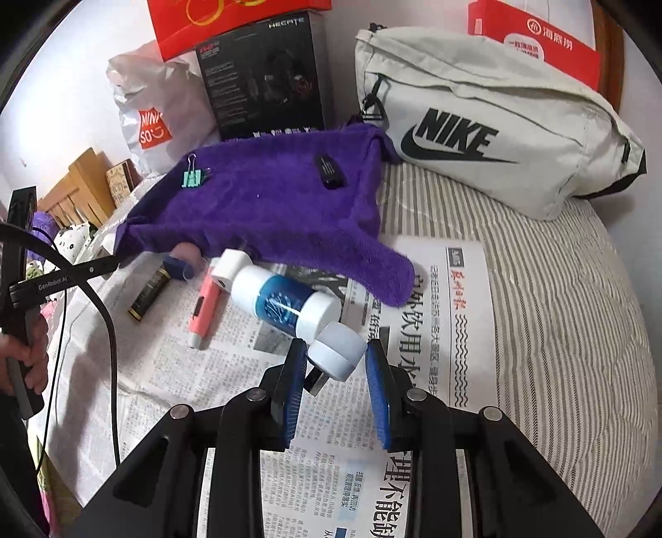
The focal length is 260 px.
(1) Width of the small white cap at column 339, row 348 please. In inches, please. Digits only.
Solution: 0.8
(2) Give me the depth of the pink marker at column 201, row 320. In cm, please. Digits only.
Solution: 18.3
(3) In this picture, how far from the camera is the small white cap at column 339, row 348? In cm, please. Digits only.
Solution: 10.8
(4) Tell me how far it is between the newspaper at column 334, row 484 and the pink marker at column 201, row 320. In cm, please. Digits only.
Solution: 15.4
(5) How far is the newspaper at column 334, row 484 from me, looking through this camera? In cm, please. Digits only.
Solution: 11.5
